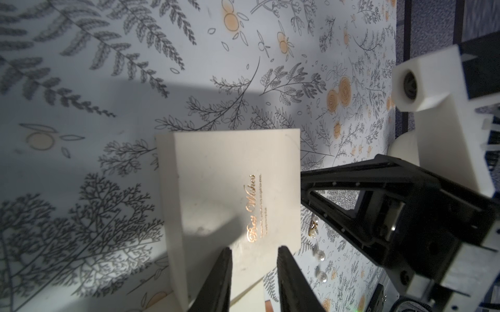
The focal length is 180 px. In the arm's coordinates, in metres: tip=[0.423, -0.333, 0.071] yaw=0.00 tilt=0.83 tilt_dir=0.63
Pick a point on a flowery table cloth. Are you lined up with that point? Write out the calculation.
Flowery table cloth: pixel (115, 72)
Spot straight below the gripper: (242, 248)
Gap right in the picture ≈ -0.055 m
Gap up in the picture ≈ 0.091 m
Picture right, in the arm's axes = (cos(yaw), sin(yaw)) = (cos(0.00), sin(0.00)) = (1.000, 0.000)
Picture up, in the arm's axes = (-sin(yaw), cos(yaw)) = (0.000, 1.000)
Move = gap right × picture right + gap up × picture up = -0.055 × (1.000, 0.000) + 0.091 × (0.000, 1.000) = (-0.055, 0.091) m
Target = tip + move = (0.423, -0.333) + (-0.055, 0.091) = (0.368, -0.242) m
Length of the move = √((-0.055)² + 0.091²) = 0.106 m
Lined up (within 0.02 m)? 0.106 ≥ 0.02, so no
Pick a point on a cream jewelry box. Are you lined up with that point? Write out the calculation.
Cream jewelry box: pixel (230, 174)
Spot straight below the gripper: (242, 248)
Gap right in the picture ≈ -0.009 m
Gap up in the picture ≈ 0.041 m
Picture right, in the arm's axes = (cos(yaw), sin(yaw)) = (cos(0.00), sin(0.00)) = (1.000, 0.000)
Picture up, in the arm's axes = (-sin(yaw), cos(yaw)) = (0.000, 1.000)
Move = gap right × picture right + gap up × picture up = -0.009 × (1.000, 0.000) + 0.041 × (0.000, 1.000) = (-0.009, 0.041) m
Target = tip + move = (0.423, -0.333) + (-0.009, 0.041) = (0.414, -0.292) m
Length of the move = √((-0.009)² + 0.041²) = 0.042 m
Lined up (within 0.02 m)? 0.042 ≥ 0.02, so no
